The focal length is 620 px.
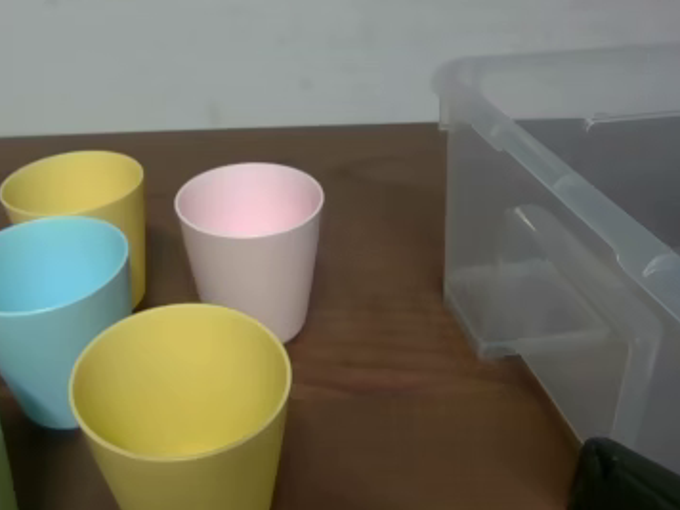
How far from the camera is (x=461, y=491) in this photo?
27.6 cm

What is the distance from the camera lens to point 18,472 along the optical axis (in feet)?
0.870

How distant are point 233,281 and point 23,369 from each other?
10.6 centimetres

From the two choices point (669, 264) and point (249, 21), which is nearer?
point (669, 264)

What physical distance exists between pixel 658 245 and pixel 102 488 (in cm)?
23.6

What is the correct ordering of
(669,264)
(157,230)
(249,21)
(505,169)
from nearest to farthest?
1. (669,264)
2. (505,169)
3. (157,230)
4. (249,21)

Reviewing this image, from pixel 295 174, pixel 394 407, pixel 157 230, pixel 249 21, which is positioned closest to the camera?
pixel 394 407

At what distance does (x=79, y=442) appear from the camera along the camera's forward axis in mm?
281

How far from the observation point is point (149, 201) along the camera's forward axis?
47.0 centimetres

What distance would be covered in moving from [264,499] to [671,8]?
0.553 meters

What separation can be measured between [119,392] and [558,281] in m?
0.184

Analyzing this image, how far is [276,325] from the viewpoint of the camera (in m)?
0.337

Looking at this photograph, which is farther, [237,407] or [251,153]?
[251,153]

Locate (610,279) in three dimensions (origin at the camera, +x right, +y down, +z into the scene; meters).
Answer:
(0.091, 0.008, 0.224)

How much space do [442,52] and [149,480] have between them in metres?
0.479

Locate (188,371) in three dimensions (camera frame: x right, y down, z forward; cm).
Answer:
(-6.2, 4.7, 24.7)

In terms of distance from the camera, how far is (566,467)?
11.44 inches

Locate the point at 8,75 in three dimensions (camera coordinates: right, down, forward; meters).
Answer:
(-0.302, -0.164, 0.530)

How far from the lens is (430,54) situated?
1.863 ft

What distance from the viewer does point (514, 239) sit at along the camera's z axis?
0.292 m

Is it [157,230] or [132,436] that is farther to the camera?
[157,230]

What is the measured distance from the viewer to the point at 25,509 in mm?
251

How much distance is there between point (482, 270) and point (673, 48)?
0.528ft
